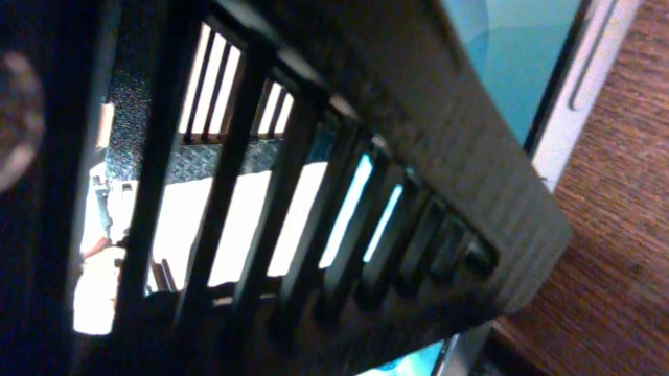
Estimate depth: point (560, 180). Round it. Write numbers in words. Seven centimetres
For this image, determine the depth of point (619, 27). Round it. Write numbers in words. Six centimetres
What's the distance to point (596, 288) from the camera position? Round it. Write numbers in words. Seven centimetres
